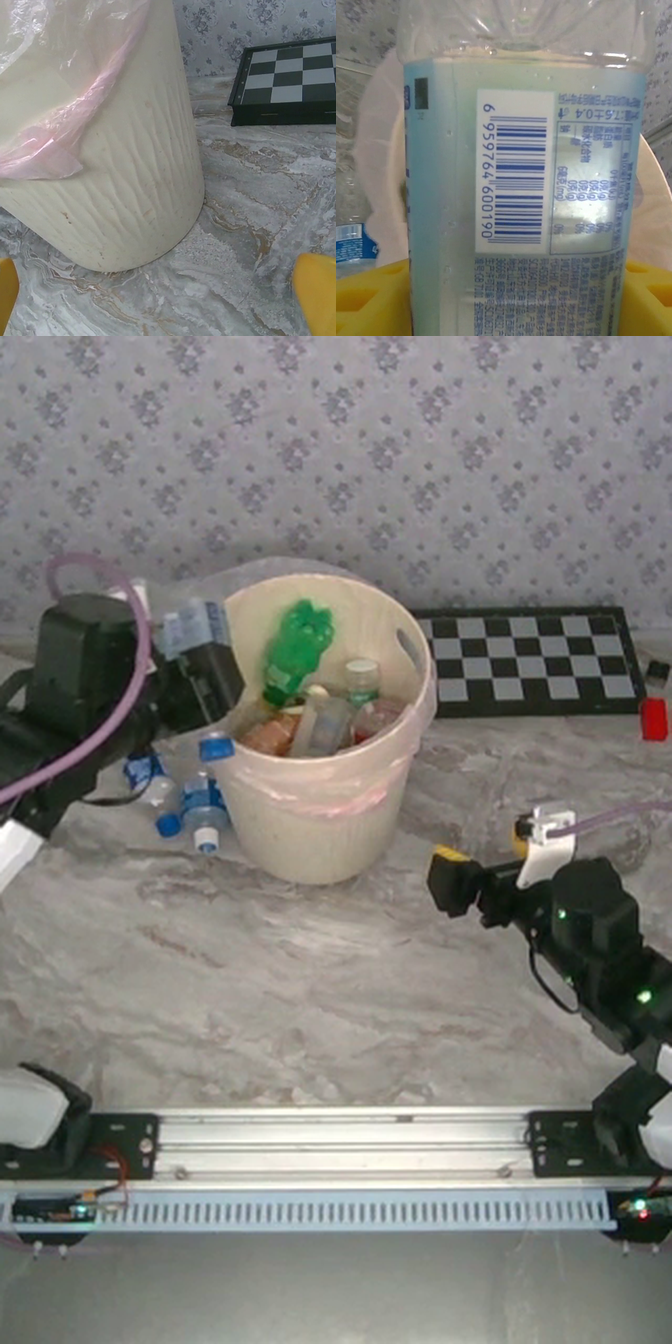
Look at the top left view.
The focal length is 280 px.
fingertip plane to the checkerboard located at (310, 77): 34.9 cm
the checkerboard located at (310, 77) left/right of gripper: right
